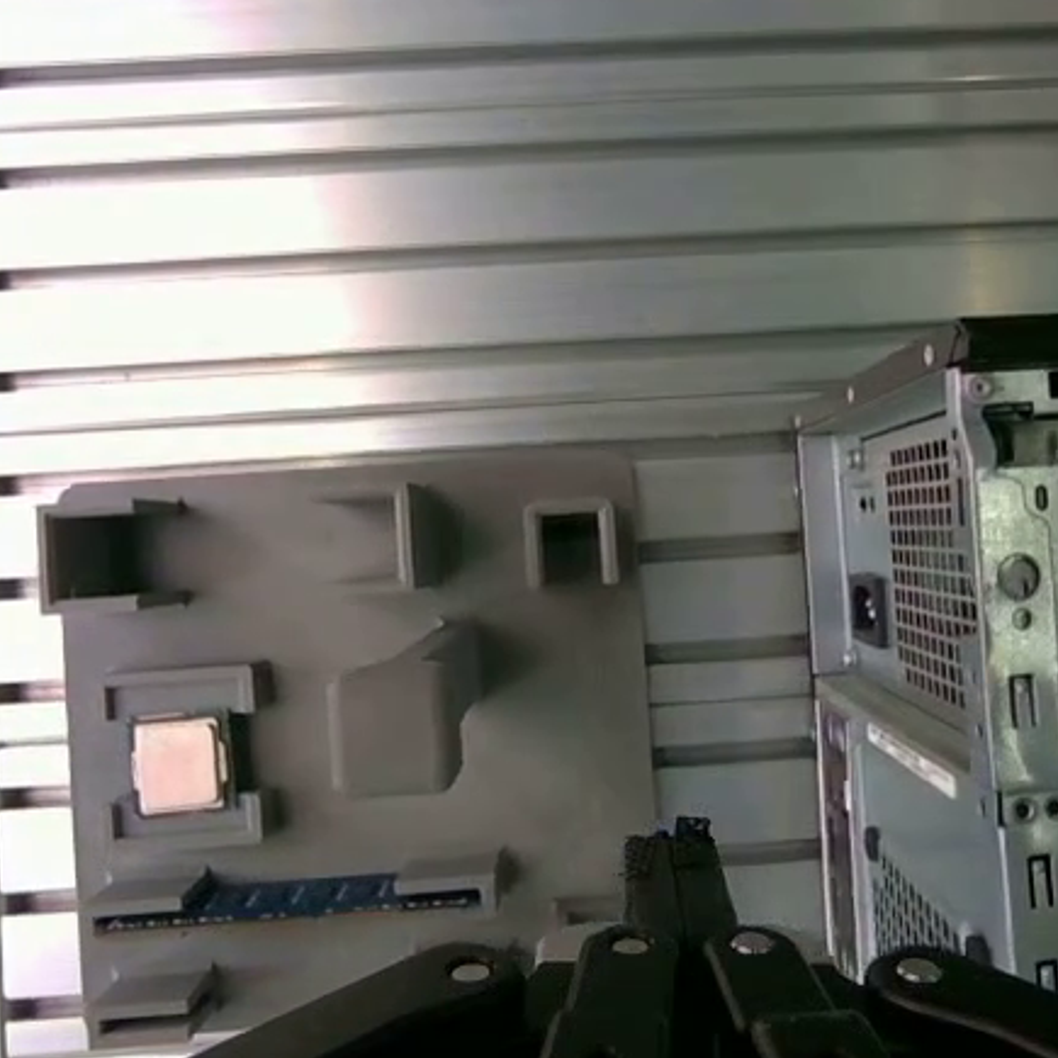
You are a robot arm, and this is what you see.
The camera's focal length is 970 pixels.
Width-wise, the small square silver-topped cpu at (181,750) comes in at 3.3 centimeters.
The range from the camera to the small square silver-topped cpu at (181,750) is 34.7 centimeters.
